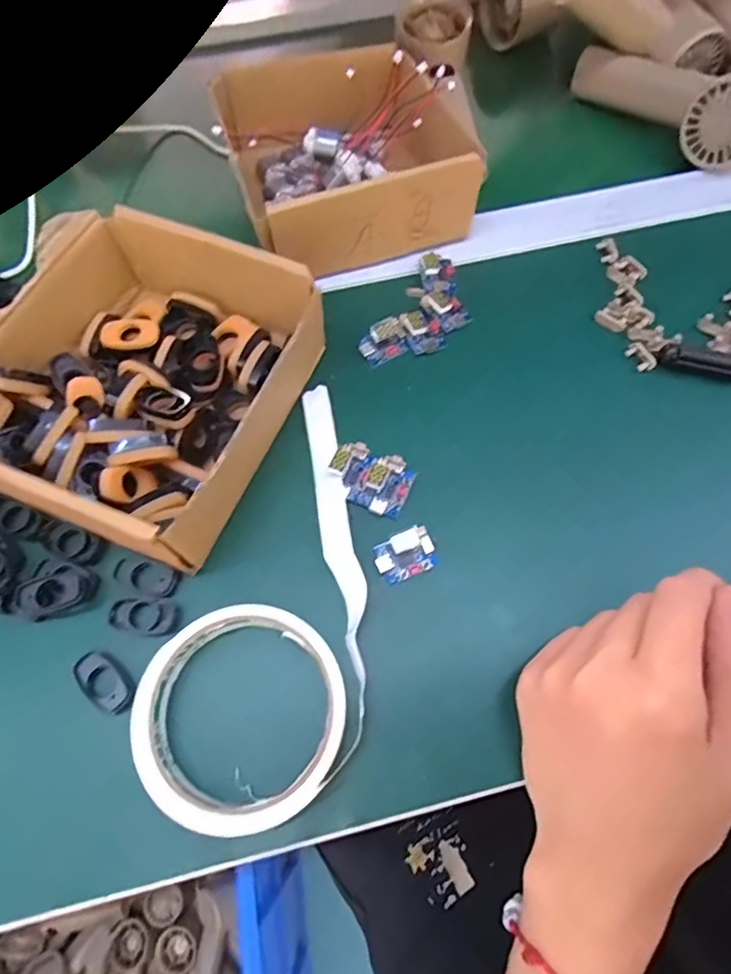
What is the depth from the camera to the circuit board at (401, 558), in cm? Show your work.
Edges: (376, 568), (434, 543)
Real span parallel to the image plane ≈ 3.3 cm
Span in pixels = sqrt((434 - 376)^2 + (568 - 543)^2) = 63 px
Focal length ≈ 530 px
Distance from the camera = focal length * real span / span in pixels = 530 * 3.3 / 63 = 27.8 cm
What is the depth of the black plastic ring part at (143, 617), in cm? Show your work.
Edges: (108, 616), (179, 619)
Real span parallel to the image plane ≈ 3.6 cm
Span in pixels = sqrt((179 - 108)^2 + (619 - 616)^2) = 71 px
Distance from the camera = focal length * real span / span in pixels = 530 * 3.6 / 71 = 26.9 cm
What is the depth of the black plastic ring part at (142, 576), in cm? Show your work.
Edges: (114, 569), (177, 589)
Real span parallel to the image plane ≈ 3.4 cm
Span in pixels = sqrt((177 - 114)^2 + (589 - 569)^2) = 66 px
Distance from the camera = focal length * real span / span in pixels = 530 * 3.4 / 66 = 27.3 cm
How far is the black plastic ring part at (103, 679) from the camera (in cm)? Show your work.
Edges: (82, 656), (127, 710)
Real span parallel to the image plane ≈ 3.3 cm
Span in pixels = sqrt((127 - 82)^2 + (710 - 656)^2) = 70 px
Distance from the camera = focal length * real span / span in pixels = 530 * 3.3 / 70 = 25.0 cm
